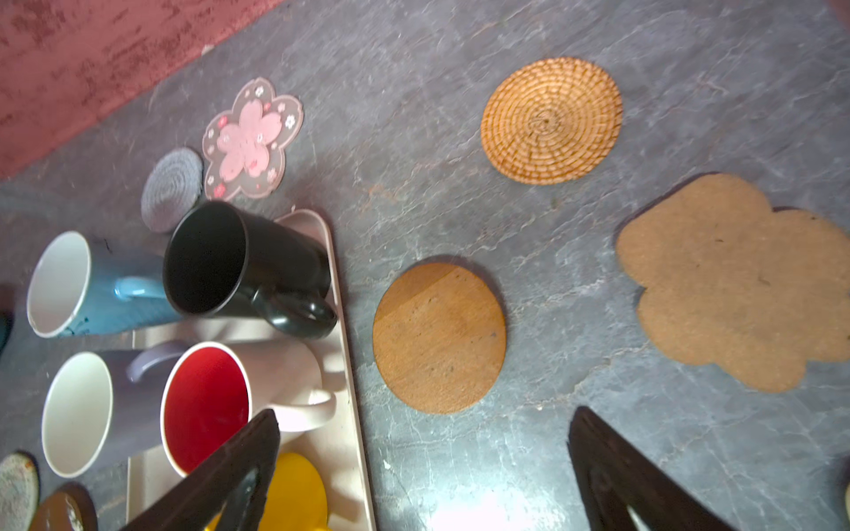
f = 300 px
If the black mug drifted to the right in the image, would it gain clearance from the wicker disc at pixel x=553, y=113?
no
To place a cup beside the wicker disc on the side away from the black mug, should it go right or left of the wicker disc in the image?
right
